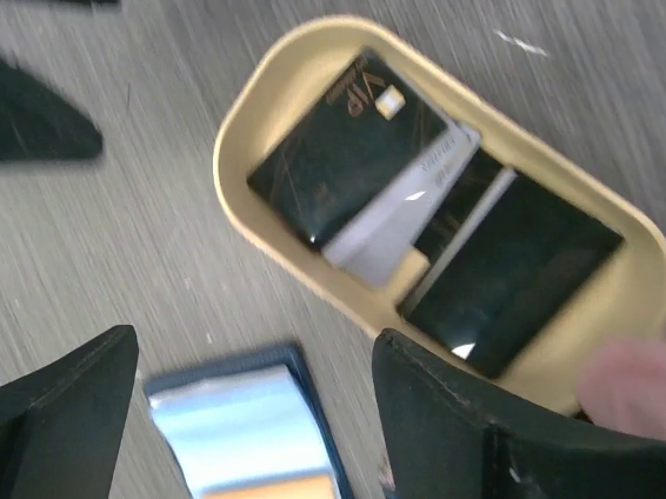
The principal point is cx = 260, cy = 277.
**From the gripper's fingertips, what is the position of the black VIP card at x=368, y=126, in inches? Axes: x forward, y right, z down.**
[3.3, 2.1, -3.4]

